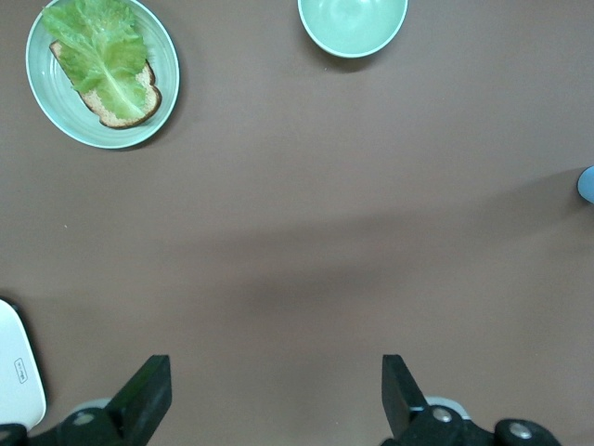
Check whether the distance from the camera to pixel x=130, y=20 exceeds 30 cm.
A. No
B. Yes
B
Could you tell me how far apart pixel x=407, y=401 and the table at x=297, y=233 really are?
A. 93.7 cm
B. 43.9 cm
B
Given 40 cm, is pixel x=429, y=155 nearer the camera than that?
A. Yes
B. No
B
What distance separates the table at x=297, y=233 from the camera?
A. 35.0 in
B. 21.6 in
B
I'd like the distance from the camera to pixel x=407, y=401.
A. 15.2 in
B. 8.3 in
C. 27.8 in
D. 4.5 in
D
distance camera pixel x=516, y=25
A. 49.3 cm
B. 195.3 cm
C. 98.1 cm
A
